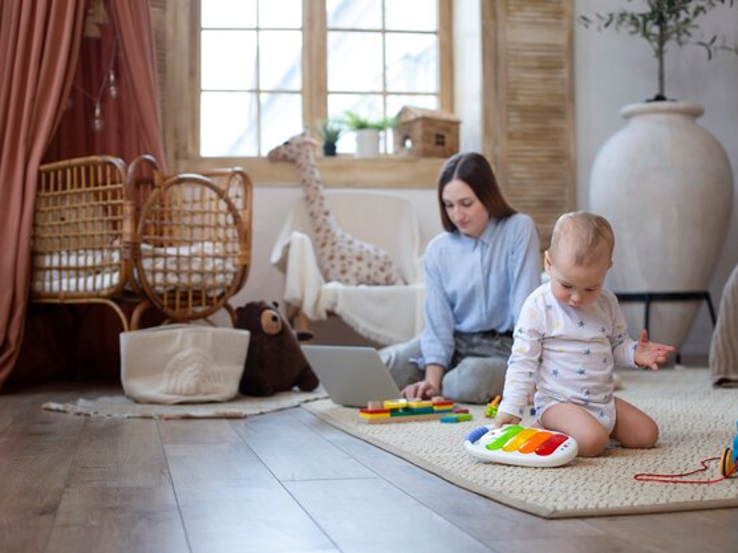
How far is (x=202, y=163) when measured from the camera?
15.5 feet

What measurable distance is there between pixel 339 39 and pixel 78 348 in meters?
2.05

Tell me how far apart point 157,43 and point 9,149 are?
4.23 ft

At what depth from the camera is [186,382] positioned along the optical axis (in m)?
3.06

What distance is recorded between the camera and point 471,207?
2914 mm

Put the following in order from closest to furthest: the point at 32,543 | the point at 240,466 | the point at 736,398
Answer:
the point at 32,543
the point at 240,466
the point at 736,398

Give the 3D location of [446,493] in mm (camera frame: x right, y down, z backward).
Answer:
(120, 337, -1597)

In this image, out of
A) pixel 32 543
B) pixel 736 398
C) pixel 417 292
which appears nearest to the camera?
pixel 32 543

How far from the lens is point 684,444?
80.7 inches

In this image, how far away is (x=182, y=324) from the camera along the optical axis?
3447mm

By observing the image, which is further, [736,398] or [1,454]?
[736,398]

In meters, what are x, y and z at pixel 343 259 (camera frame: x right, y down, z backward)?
(-0.11, -0.07, -4.38)

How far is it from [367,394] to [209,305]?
102 cm

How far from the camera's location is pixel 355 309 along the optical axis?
400cm

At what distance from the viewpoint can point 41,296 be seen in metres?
3.54

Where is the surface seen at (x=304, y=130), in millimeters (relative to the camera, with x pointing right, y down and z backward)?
(-302, -686, -4846)

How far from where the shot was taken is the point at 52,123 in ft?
11.6

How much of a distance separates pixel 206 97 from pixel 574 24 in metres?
1.81

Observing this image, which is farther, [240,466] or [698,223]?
[698,223]

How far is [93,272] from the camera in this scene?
344 centimetres

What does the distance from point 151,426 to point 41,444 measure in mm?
376

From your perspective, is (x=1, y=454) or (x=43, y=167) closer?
(x=1, y=454)

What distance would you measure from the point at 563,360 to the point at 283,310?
106 inches
